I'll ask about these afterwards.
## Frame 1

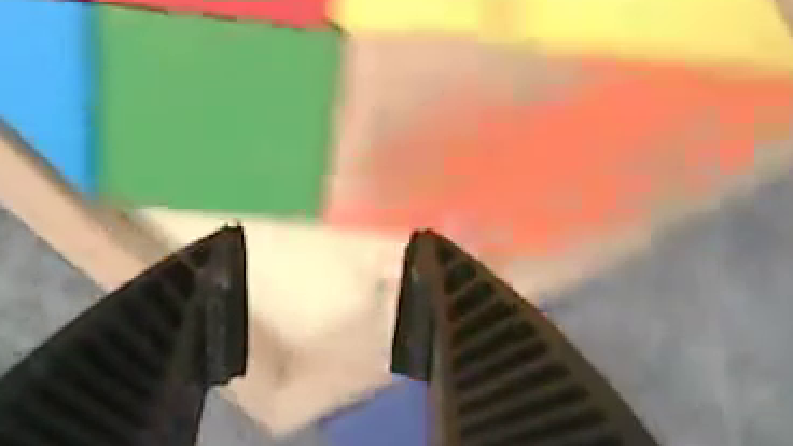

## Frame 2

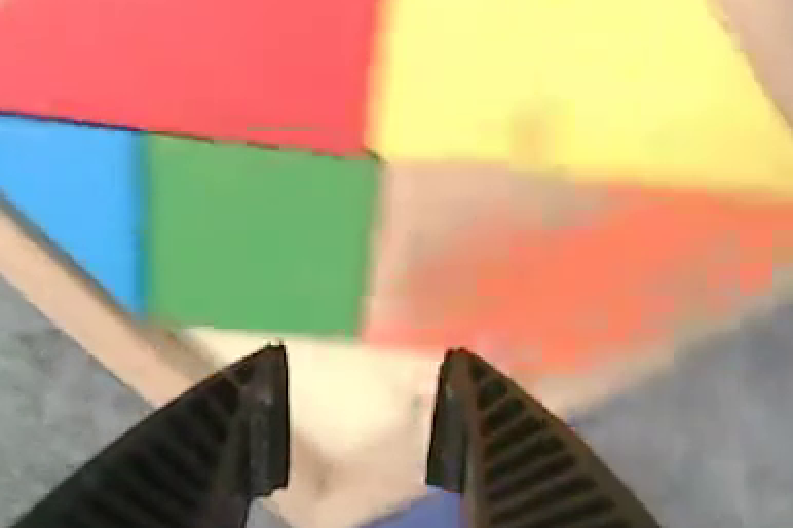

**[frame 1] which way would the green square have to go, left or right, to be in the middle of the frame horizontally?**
Right

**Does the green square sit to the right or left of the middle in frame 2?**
Left

